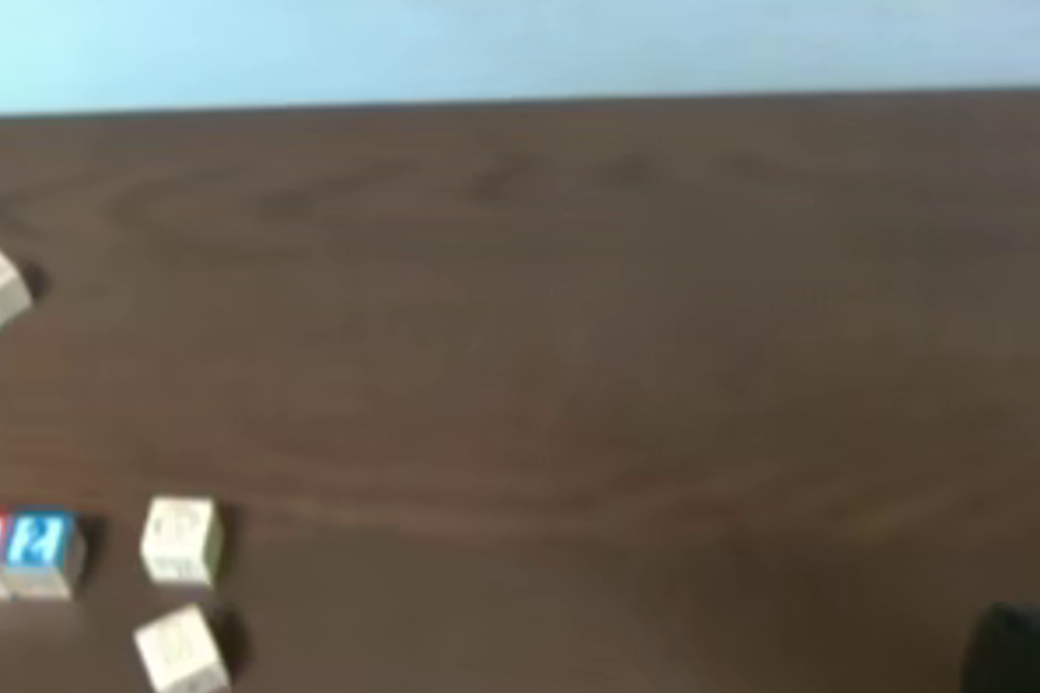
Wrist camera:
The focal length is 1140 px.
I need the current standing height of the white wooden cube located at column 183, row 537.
3.0 cm
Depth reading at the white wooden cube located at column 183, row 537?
54.3 cm
